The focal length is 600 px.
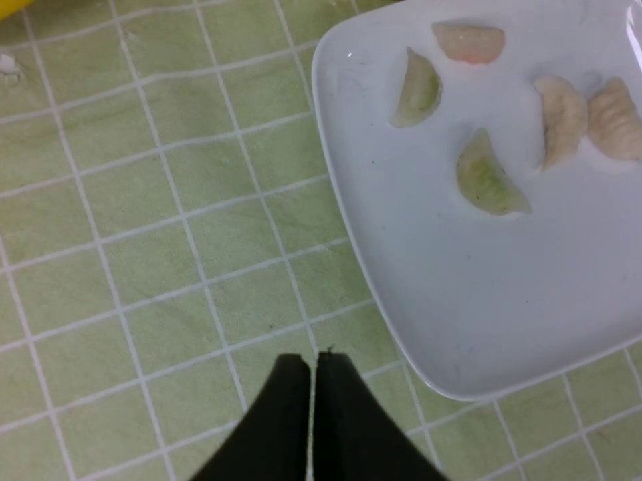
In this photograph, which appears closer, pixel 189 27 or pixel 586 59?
pixel 189 27

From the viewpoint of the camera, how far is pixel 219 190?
34.5 cm

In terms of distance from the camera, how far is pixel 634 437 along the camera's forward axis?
382mm

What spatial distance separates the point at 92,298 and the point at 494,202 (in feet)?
0.781

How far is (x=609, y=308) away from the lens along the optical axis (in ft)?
1.261

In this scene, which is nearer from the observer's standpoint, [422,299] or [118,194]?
[118,194]

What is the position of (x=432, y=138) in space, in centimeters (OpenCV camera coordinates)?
(6.8, -6.3, 37.4)

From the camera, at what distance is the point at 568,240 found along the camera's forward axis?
15.11 inches

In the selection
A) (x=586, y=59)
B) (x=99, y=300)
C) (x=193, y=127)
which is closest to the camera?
(x=99, y=300)

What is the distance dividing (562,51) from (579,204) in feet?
0.332

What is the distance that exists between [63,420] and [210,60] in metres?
0.218

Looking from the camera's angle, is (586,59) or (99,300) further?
(586,59)

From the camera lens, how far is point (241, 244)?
34.3 centimetres

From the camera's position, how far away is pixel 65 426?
312 millimetres

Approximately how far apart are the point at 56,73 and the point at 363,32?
0.583 ft

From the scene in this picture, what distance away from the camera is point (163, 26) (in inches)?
13.91

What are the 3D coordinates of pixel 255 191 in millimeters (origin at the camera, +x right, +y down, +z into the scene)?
(-38, -29, 351)

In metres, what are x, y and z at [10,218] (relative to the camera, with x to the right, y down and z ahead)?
(-0.167, -0.012, 0.322)

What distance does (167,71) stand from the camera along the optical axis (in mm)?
349

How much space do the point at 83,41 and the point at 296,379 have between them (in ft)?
1.012

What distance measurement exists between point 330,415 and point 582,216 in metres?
0.341

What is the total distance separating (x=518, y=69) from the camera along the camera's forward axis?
1.291 feet

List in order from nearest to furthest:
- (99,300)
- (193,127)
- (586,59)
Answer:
(99,300) < (193,127) < (586,59)
